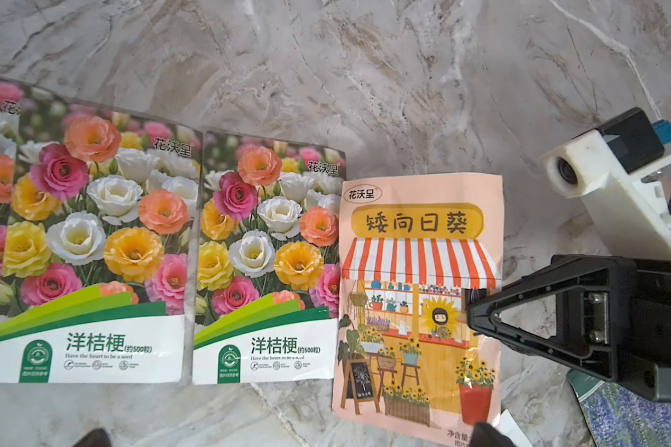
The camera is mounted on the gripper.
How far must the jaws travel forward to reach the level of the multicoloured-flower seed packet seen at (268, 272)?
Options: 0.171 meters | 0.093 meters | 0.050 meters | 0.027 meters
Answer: 0.171 meters
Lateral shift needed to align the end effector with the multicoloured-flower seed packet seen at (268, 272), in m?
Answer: 0.018 meters left
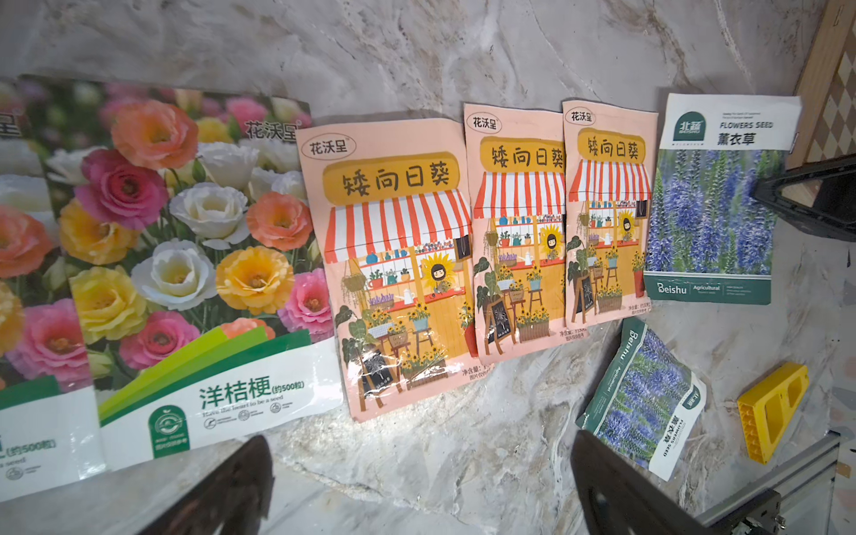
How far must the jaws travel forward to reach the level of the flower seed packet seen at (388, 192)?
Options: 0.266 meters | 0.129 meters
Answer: 0.129 meters
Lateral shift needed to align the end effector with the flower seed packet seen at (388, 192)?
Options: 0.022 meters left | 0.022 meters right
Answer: 0.022 meters left
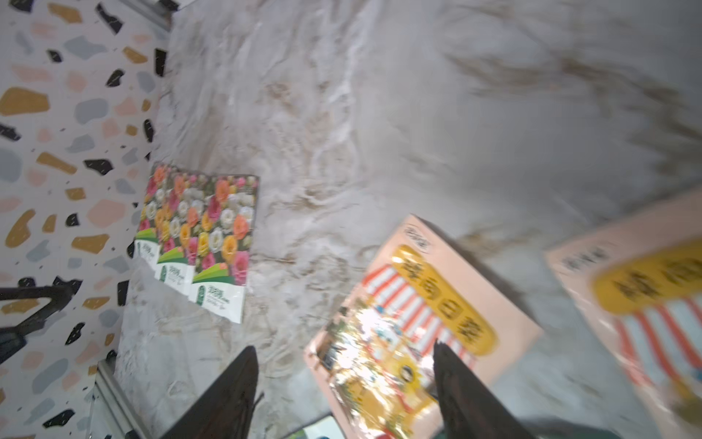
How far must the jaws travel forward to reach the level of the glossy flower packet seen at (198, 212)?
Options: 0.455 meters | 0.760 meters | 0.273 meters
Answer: 0.273 meters
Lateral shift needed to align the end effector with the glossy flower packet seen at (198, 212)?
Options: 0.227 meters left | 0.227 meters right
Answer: 0.227 meters left
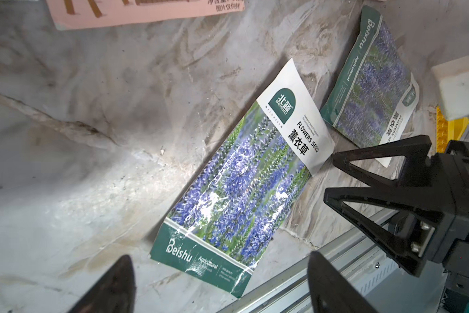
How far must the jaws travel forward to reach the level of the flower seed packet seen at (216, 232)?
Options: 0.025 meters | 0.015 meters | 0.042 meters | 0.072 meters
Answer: 0.072 meters
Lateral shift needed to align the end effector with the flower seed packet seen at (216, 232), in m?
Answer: 0.005 meters left
